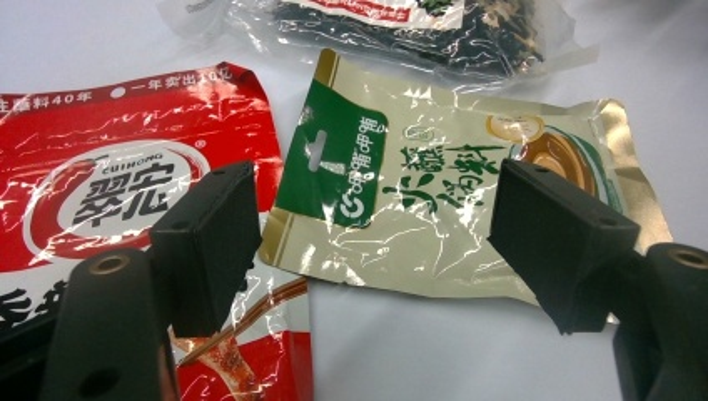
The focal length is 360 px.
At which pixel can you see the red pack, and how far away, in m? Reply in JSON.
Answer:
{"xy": [126, 182], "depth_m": 0.176}

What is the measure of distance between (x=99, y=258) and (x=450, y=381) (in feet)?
0.413

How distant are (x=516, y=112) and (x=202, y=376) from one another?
200mm

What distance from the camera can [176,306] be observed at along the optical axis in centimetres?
7.6

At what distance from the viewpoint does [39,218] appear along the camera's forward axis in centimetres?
16.6

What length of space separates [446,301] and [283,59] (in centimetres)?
18.5

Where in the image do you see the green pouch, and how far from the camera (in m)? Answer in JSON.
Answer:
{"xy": [434, 208], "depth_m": 0.182}

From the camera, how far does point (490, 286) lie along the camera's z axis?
6.34 inches

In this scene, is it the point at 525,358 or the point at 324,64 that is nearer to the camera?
the point at 525,358

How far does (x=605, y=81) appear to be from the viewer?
24.6 centimetres

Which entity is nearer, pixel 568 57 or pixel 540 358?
pixel 540 358

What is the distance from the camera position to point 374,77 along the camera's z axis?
0.222m

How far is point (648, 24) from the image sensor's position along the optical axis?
287 mm

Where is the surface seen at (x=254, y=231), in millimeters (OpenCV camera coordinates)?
(-28, 9, 103)

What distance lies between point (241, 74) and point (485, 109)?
14.1cm

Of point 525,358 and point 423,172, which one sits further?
point 423,172

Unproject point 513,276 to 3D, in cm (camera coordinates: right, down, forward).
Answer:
(7.2, 3.4, 16.4)

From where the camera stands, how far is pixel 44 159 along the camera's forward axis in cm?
18.0

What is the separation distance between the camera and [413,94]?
0.221m
